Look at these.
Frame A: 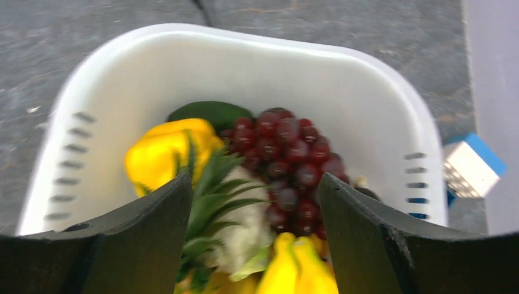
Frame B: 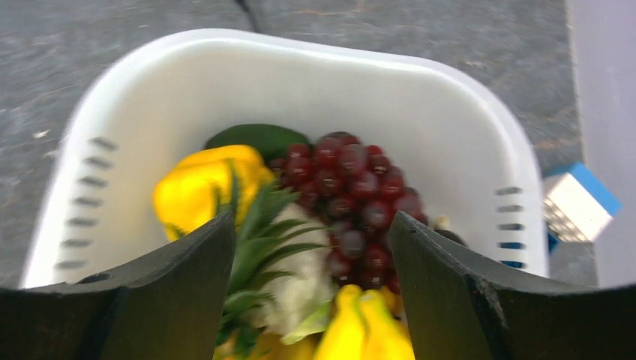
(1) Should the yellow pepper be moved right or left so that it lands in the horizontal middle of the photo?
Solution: right
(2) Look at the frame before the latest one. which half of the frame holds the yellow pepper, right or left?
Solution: left
